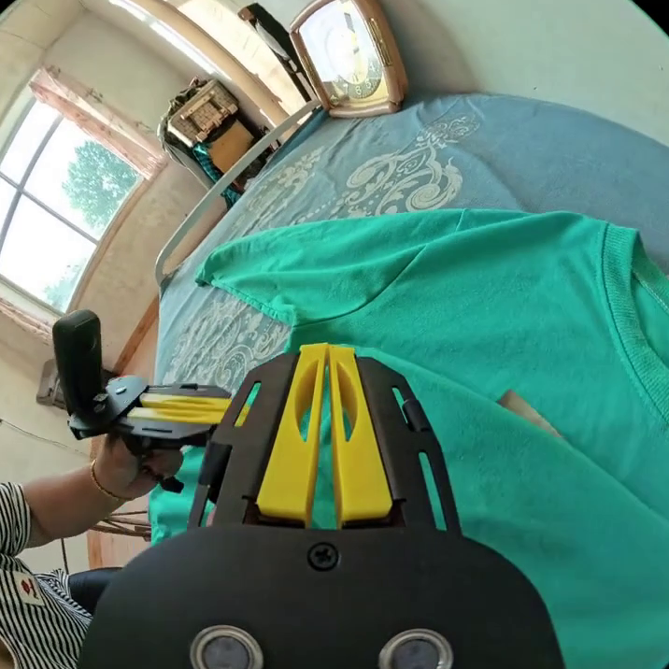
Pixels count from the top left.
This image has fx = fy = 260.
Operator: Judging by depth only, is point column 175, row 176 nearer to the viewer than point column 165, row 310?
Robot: no
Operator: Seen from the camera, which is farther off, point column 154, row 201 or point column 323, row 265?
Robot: point column 154, row 201
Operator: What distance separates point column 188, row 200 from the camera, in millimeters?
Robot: 3033 mm
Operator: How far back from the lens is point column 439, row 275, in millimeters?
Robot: 307 mm
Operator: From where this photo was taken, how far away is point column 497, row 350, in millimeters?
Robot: 233 mm
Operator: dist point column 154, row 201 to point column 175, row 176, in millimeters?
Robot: 444 mm
